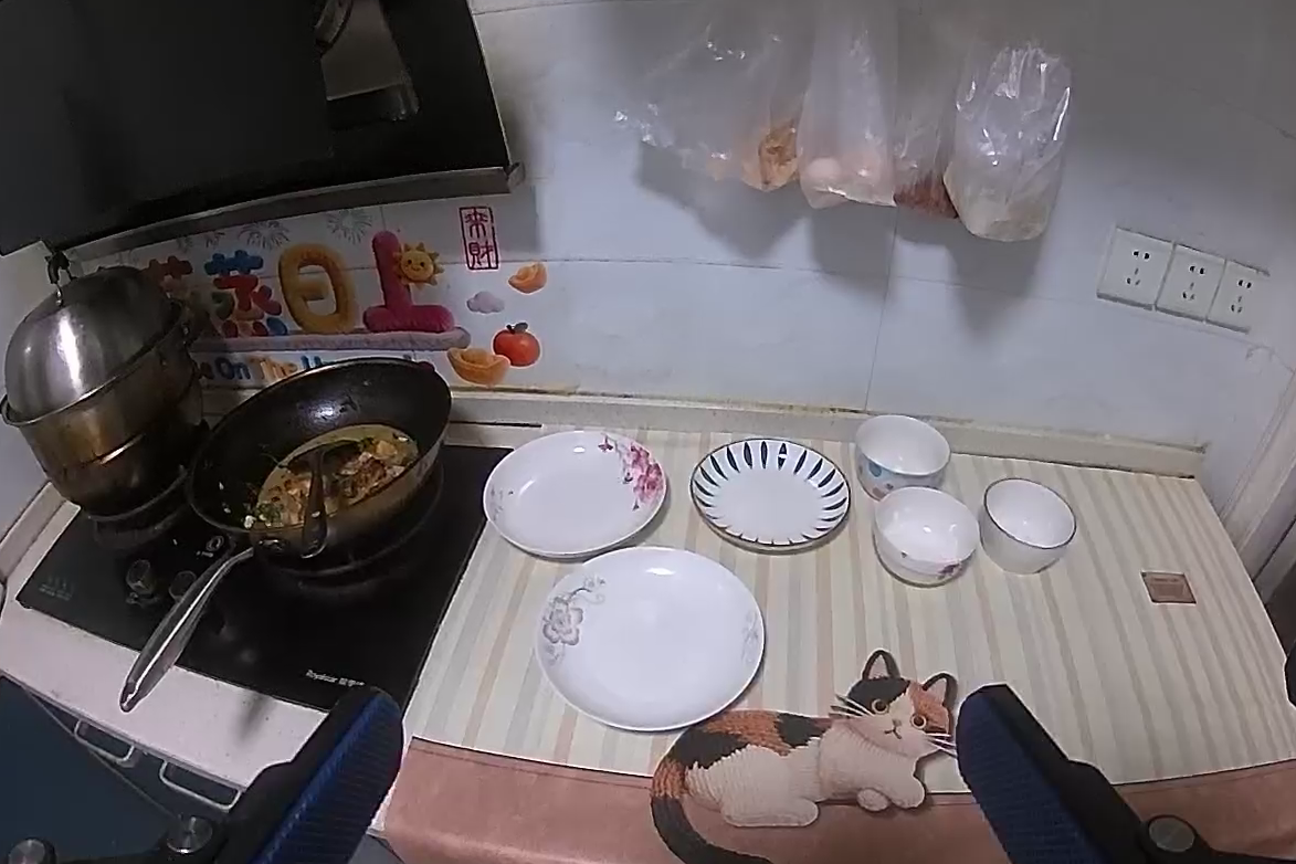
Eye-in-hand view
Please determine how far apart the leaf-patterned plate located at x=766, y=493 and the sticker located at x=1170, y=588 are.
562 millimeters
